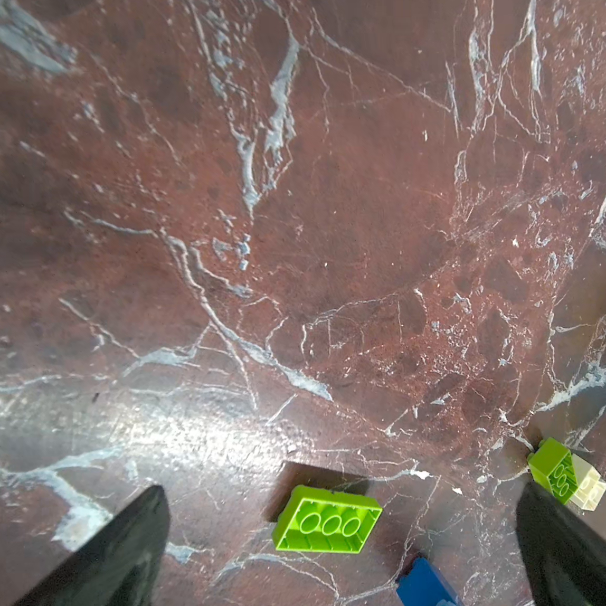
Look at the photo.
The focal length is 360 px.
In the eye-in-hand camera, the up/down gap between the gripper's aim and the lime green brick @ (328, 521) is 13 centimetres down.
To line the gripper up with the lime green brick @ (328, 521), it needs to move 1 centimetre to the left.
